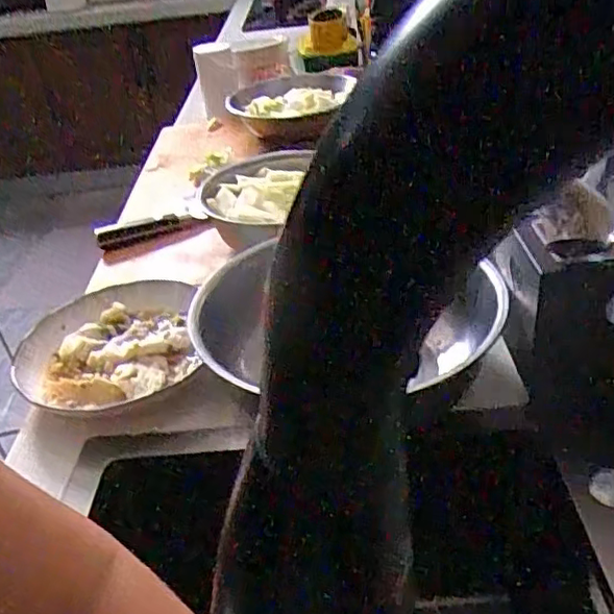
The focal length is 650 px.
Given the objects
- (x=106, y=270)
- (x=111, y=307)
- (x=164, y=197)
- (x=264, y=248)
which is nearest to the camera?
(x=264, y=248)

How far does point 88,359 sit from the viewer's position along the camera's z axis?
59.4 centimetres

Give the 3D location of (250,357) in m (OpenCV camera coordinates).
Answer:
(-0.052, 0.046, 0.598)

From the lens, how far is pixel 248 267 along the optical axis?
0.602 metres

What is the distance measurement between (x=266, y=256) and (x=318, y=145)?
0.109m

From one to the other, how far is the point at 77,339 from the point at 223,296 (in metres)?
0.143

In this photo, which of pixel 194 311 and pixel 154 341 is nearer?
pixel 194 311

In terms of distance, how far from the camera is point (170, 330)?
61.2 centimetres

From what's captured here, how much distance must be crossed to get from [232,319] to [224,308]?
2.2cm

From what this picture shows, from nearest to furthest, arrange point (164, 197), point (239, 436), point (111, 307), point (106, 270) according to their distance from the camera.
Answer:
point (239, 436) < point (111, 307) < point (106, 270) < point (164, 197)

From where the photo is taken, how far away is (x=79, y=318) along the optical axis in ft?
2.128

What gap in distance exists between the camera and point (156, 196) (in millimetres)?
957

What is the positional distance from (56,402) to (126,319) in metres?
0.126

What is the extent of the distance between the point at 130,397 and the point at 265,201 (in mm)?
252

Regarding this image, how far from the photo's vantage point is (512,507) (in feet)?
1.626

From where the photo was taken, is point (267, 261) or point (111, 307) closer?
point (267, 261)

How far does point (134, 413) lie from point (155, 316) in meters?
0.131

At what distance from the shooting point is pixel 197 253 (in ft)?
2.445

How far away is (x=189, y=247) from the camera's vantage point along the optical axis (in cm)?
74.4

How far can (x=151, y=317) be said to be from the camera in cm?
64.3

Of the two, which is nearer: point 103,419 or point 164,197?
point 103,419

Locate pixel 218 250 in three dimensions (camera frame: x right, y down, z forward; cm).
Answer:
(-10.0, -6.4, 73.0)

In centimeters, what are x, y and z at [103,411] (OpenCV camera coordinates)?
(-16.9, 8.7, 53.9)
